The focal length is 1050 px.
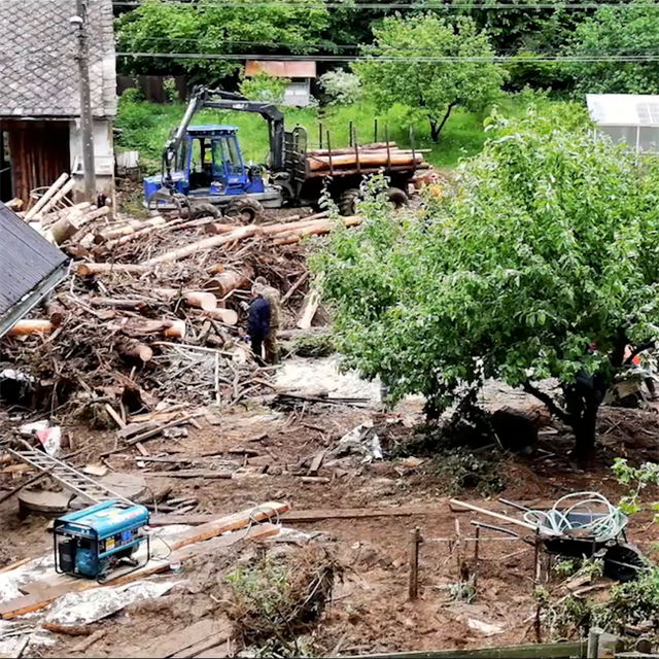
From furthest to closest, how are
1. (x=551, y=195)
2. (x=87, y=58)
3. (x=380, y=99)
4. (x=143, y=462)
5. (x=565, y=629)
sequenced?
(x=380, y=99) > (x=87, y=58) > (x=143, y=462) > (x=551, y=195) > (x=565, y=629)

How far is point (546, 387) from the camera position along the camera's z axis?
16.1 m

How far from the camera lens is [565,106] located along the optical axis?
27.3 meters

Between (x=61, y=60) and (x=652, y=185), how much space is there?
773 inches

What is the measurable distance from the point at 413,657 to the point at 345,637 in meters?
2.94

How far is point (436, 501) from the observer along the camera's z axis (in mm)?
11688

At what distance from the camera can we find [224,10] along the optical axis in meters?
39.7

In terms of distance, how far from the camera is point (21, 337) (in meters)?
16.5

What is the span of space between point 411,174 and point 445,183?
1568 cm

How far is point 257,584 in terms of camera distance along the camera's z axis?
7859mm

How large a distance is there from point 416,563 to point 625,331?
4.24 m

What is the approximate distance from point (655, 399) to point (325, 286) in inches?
244

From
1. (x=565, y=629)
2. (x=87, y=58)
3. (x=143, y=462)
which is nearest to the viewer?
(x=565, y=629)

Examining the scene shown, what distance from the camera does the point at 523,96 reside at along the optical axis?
129 feet

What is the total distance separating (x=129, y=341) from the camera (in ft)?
52.0

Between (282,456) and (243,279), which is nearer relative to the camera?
(282,456)

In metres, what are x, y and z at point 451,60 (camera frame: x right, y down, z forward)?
(4.07, -8.99, 35.09)

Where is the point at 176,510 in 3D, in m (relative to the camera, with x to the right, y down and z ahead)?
(-1.70, 2.00, 11.66)

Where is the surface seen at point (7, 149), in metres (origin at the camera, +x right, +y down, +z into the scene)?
(-9.56, -5.34, 31.25)

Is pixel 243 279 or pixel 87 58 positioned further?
pixel 87 58

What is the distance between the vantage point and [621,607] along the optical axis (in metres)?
8.00

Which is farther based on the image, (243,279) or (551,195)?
(243,279)

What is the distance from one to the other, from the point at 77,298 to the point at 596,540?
35.7 feet
